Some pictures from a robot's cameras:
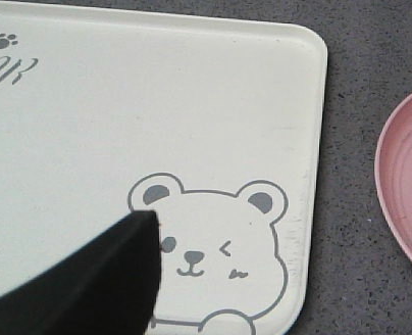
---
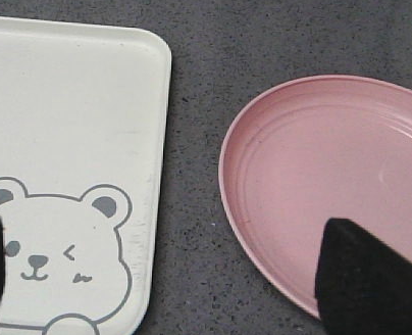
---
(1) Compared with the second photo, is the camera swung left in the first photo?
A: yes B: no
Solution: A
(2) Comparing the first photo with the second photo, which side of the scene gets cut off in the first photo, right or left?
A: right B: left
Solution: A
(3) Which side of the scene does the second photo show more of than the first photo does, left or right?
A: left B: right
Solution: B
